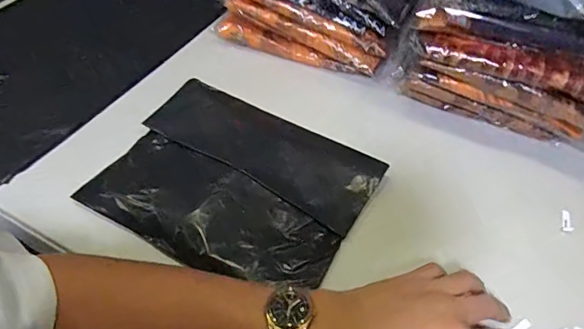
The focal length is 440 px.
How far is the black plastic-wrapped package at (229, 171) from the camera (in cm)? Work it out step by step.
Edge pixels: (91, 178), (323, 280)
Real size ≈ 28.3 cm
Size in pixels = √((323 - 91)² + (280 - 178)²) = 253 px
Depth = focal length × real size / size in pixels = 440 × 28.3 / 253 = 49.2 cm
